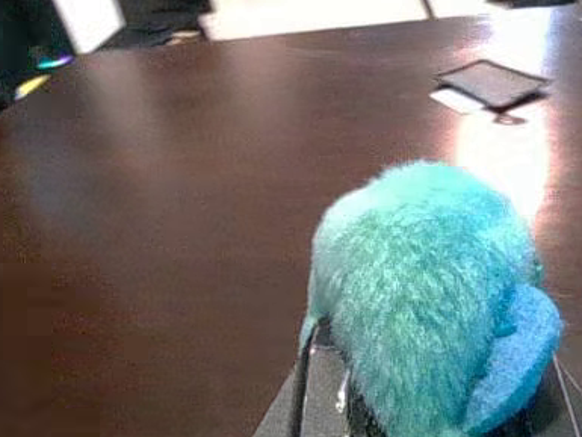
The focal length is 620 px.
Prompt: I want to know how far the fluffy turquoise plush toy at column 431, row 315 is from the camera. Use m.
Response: 0.069

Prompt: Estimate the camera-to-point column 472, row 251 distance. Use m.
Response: 0.073

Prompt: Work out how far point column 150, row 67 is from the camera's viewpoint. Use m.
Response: 0.768

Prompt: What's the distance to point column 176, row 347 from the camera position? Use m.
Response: 0.348

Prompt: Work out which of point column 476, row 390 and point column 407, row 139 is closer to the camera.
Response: point column 476, row 390

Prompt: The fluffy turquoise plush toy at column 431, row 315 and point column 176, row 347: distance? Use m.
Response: 0.296

